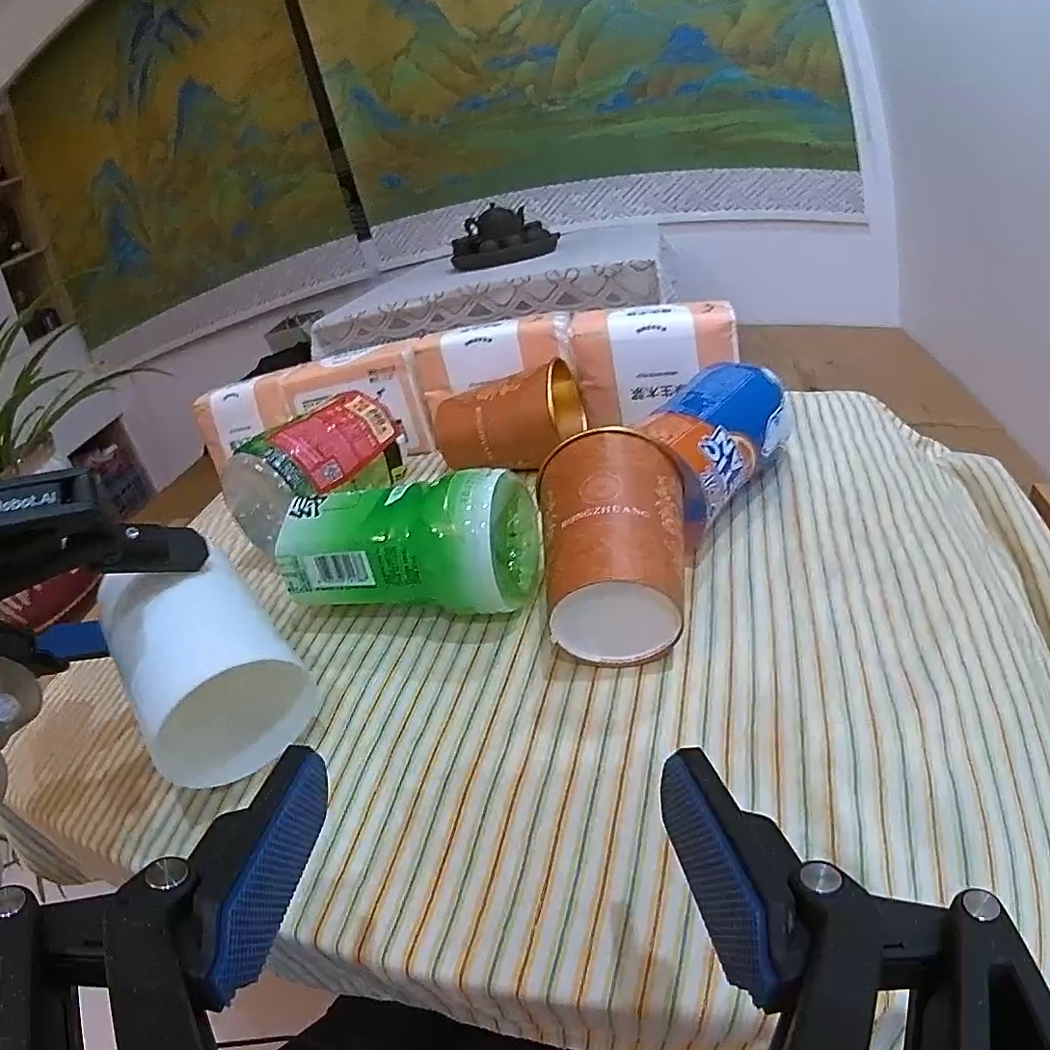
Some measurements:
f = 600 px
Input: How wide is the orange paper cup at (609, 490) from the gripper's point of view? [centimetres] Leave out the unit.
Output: 5.6
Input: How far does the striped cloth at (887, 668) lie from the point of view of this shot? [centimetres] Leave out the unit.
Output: 20.2
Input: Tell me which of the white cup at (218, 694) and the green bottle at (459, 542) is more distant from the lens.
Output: green bottle
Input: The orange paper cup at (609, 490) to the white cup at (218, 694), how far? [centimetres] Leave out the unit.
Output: 17.1
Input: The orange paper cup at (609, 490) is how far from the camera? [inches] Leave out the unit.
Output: 9.2
